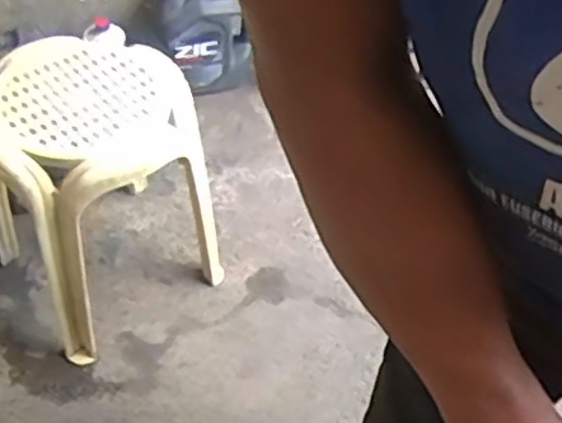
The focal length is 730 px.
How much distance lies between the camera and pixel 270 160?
1.469 metres

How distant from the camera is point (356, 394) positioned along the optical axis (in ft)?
4.171

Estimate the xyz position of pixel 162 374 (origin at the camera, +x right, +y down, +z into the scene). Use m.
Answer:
(-0.203, 0.278, 1.270)

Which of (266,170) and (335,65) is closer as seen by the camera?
(335,65)

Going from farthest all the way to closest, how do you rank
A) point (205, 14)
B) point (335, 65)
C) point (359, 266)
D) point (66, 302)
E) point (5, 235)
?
1. point (205, 14)
2. point (5, 235)
3. point (66, 302)
4. point (359, 266)
5. point (335, 65)

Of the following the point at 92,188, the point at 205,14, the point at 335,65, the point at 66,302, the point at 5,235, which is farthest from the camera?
the point at 205,14

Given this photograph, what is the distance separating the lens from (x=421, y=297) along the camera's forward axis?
0.395 meters

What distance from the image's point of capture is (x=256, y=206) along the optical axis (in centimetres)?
147.8

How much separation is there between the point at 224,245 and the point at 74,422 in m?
0.422

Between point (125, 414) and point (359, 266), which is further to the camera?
point (125, 414)

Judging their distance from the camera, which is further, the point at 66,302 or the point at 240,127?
the point at 240,127

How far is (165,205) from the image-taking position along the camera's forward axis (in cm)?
148.7

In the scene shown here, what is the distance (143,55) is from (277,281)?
19.59 inches

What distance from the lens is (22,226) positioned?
1.382 m

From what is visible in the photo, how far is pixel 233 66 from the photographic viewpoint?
1684 mm

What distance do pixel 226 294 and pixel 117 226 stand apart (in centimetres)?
26.1

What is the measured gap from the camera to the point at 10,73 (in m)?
1.087

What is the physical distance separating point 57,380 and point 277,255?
1.479 feet

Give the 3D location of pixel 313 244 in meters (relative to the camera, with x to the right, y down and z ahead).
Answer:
(0.065, 0.066, 1.451)

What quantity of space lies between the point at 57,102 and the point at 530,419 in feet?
2.857

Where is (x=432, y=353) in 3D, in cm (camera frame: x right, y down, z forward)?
(8.5, 8.0, 40.6)

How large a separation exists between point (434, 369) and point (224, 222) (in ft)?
3.543

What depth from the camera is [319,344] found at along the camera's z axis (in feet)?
4.375
